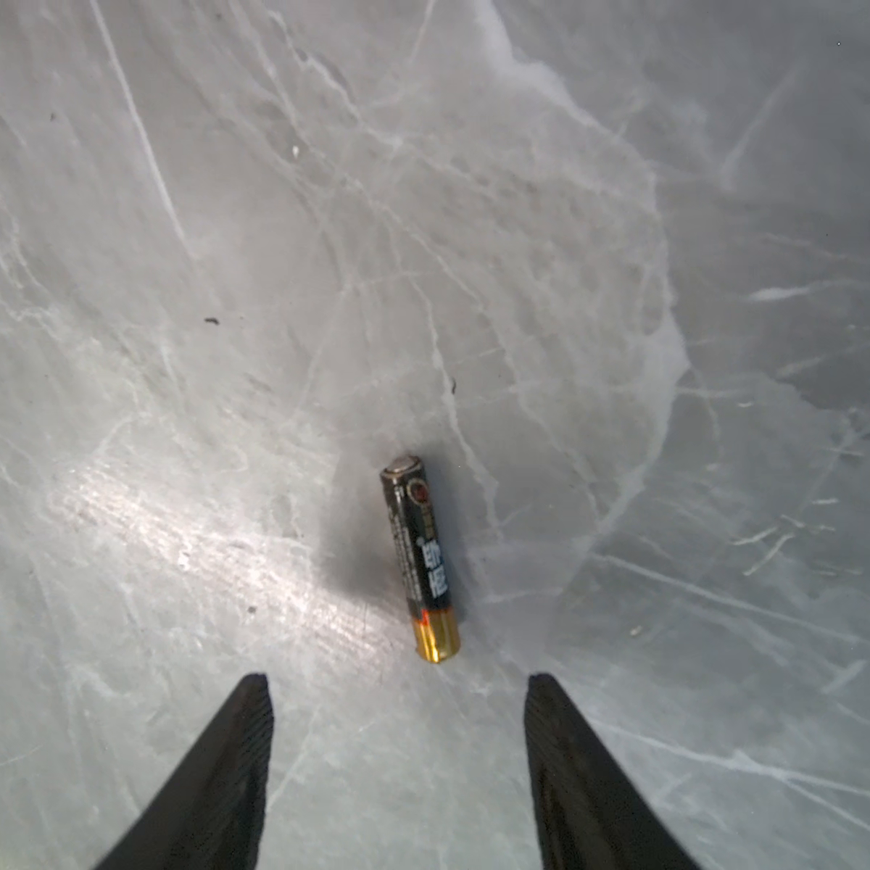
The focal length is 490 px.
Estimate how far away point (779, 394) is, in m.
0.106
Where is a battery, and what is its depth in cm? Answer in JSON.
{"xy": [406, 484], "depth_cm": 10.6}
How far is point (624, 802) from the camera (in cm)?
6.3
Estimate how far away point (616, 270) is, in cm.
10.4
